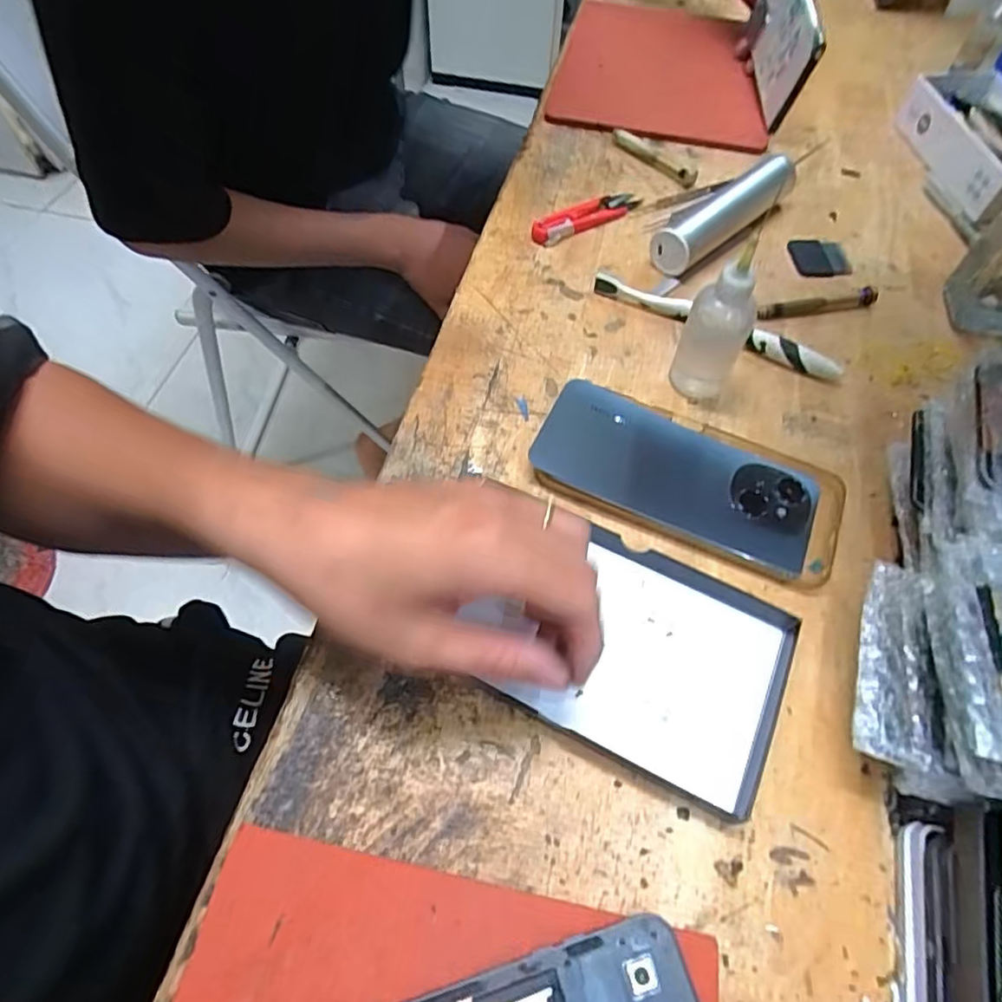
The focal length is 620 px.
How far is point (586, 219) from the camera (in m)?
0.481
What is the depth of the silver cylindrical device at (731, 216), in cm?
47.3
